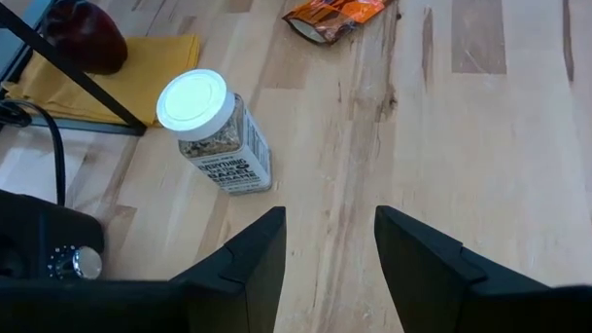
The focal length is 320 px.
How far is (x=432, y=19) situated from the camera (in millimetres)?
312

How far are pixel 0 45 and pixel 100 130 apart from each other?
0.223m

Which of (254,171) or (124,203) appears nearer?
(254,171)

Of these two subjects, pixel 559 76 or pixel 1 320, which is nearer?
pixel 1 320

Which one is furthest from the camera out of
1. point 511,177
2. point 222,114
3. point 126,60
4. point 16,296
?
point 126,60

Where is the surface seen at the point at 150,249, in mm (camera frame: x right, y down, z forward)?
(-126, 72, 268)

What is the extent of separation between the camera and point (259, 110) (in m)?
0.308

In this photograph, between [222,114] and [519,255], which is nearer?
[222,114]

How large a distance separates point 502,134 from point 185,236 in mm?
274

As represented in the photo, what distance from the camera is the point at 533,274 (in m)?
0.206

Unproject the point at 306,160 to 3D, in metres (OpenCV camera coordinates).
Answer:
(0.009, -0.005, 0.275)

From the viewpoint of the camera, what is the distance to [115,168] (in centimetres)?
31.3

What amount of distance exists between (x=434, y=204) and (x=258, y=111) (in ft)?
0.585

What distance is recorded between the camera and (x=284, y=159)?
0.918 ft

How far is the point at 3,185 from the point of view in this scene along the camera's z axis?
13.12 inches

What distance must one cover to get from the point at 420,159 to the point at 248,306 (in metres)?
0.226

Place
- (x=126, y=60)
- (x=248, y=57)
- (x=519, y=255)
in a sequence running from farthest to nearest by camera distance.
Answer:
1. (x=126, y=60)
2. (x=248, y=57)
3. (x=519, y=255)

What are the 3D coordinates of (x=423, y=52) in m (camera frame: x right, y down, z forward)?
(0.121, -0.109, 0.299)

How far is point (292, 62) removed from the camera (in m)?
0.325

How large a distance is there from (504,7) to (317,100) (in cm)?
20.3

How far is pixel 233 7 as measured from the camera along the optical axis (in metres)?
0.381

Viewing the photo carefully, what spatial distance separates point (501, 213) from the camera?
0.226m

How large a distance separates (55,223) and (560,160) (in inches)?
15.09
